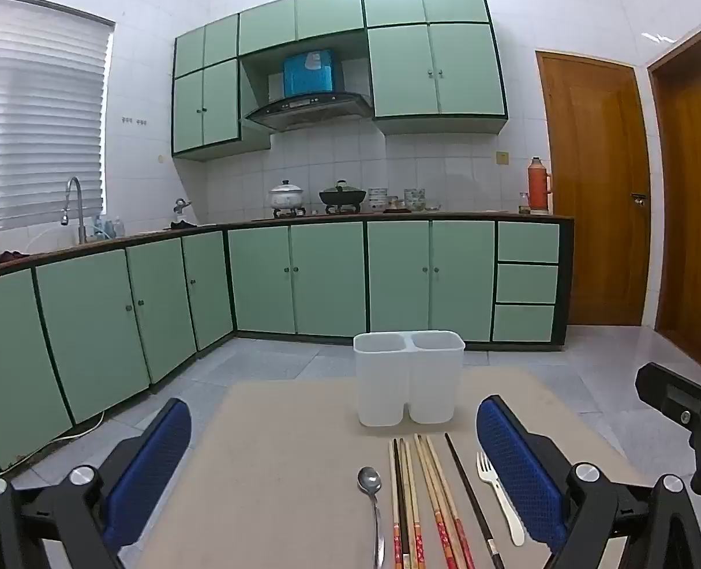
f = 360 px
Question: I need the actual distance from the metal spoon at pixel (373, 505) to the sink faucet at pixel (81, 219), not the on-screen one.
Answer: 1.9 m.

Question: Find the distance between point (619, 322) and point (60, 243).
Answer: 3.7 m.

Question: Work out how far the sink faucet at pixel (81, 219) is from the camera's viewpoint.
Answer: 1.5 m.

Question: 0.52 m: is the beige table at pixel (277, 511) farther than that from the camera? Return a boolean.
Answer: False

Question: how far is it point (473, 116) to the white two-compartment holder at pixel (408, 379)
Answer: 1.8 m.

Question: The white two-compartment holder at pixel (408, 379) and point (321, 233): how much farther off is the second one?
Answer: 1.6 m.

